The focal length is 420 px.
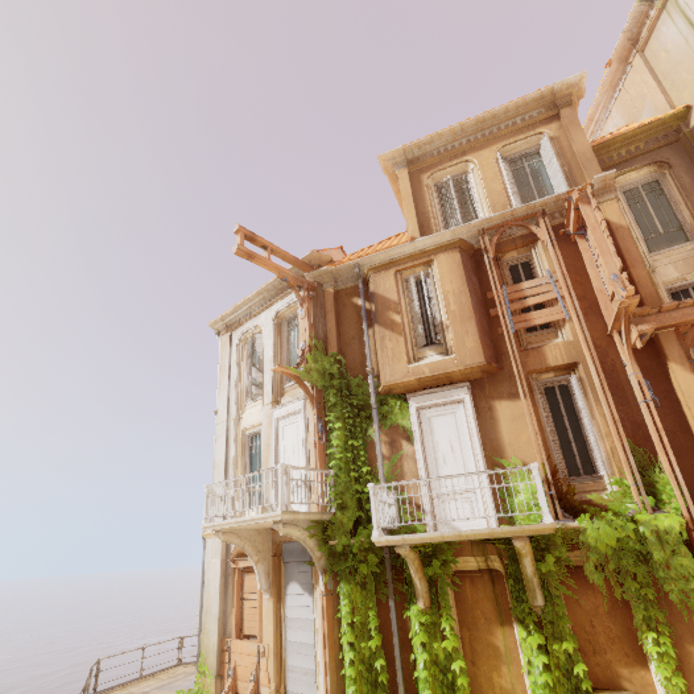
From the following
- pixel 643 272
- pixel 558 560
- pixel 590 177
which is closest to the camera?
pixel 558 560

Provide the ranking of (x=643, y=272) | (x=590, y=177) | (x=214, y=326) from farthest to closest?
(x=214, y=326) → (x=590, y=177) → (x=643, y=272)

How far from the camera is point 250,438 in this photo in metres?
15.3

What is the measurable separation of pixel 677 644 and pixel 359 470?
7.09m

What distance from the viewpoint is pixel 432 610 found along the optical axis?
30.5ft

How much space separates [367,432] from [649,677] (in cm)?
751

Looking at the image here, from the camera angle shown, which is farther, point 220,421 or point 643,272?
point 220,421

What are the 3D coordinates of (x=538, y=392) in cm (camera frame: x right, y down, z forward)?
(474, 115, 1066)

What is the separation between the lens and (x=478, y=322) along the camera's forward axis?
11.5m

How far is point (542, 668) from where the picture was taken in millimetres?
8195

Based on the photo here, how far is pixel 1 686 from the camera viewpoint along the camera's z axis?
4983 cm

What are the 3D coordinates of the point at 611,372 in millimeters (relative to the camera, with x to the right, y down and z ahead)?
(6251, 632, 10265)

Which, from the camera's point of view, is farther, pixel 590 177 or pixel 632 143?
pixel 632 143

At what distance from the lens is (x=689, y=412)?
360 inches

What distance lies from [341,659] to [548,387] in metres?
8.33

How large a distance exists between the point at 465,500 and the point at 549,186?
9638mm

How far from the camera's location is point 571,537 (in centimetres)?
890

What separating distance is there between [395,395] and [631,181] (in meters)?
10.3

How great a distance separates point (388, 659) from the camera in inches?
377

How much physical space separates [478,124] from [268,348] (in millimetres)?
10271

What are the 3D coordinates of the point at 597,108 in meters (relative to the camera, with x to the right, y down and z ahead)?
(9.71, -9.26, 17.23)

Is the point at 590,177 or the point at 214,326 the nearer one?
the point at 590,177

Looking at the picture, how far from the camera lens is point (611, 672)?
8.15m
